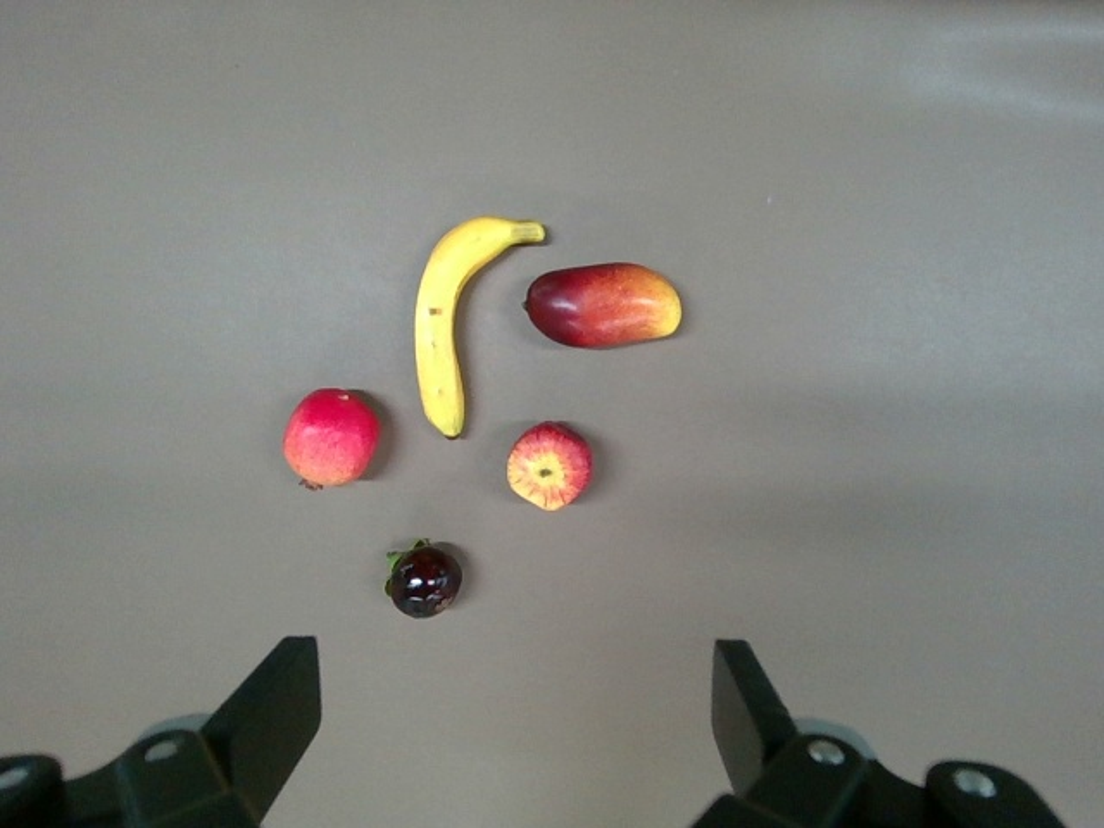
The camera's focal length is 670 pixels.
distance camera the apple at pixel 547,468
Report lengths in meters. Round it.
0.52 m.
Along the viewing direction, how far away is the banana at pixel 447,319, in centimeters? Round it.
54 cm.
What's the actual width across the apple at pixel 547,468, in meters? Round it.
0.07 m.
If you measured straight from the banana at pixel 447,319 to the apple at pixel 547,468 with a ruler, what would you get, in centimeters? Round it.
15 cm.
